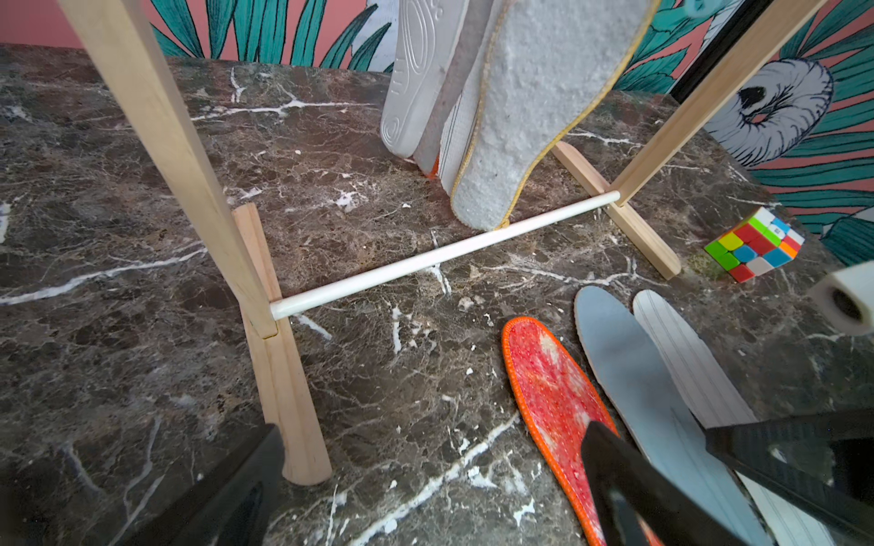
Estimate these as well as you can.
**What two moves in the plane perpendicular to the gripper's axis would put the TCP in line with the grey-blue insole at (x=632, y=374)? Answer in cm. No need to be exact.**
19 centimeters right; 13 centimeters down

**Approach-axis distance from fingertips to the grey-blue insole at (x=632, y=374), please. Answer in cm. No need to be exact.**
15 centimeters

